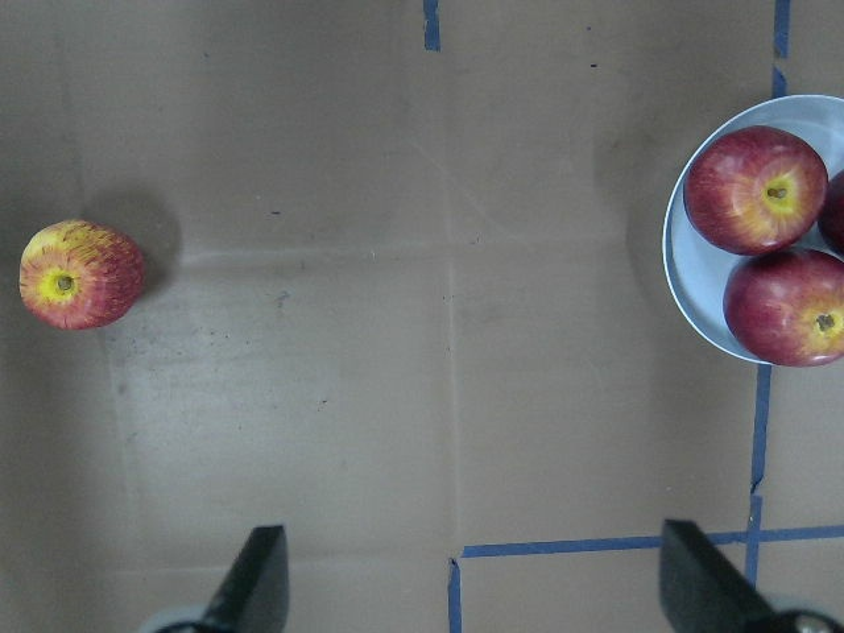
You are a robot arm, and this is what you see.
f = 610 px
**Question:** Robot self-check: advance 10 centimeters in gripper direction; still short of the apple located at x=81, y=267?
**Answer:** Yes

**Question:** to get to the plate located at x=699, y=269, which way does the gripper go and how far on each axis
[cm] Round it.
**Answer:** right 18, up 6, forward 28

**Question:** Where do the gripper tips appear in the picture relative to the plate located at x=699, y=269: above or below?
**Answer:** Below

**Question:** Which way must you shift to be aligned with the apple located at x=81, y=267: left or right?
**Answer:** left

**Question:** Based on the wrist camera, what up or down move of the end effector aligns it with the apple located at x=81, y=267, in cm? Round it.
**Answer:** up 7

